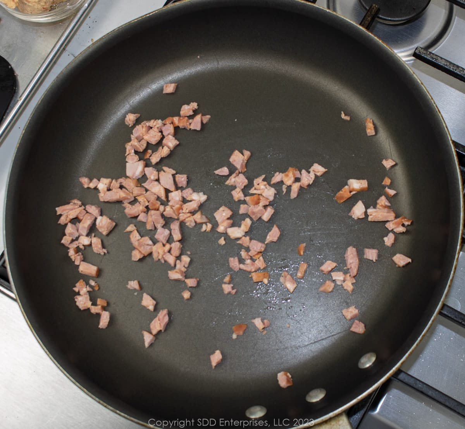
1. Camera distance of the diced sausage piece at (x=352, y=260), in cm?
Estimated at 45.3 centimetres.
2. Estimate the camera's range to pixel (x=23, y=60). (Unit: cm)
Pixel (x=23, y=60) sits about 49.2 centimetres away.
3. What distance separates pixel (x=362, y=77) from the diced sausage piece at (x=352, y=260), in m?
I get 0.133 metres.
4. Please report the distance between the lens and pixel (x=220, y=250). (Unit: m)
Estimated at 0.463 metres.
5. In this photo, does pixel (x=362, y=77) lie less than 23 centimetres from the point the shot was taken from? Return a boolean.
false
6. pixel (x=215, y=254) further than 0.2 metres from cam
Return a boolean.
true
